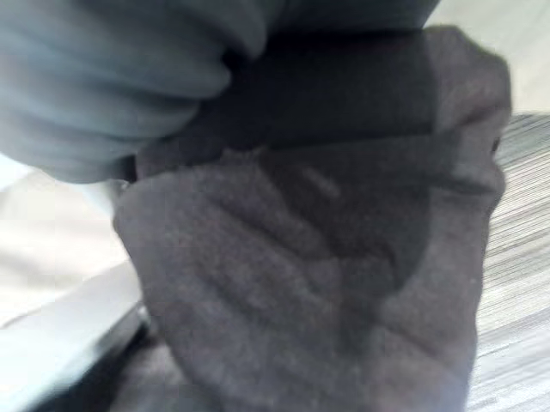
i need the depth for the bunched black cloth at (326, 284)
(Unit: metres)
=> 0.074 m
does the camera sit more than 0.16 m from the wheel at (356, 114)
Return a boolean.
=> wheel not visible
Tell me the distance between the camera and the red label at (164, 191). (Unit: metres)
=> not found
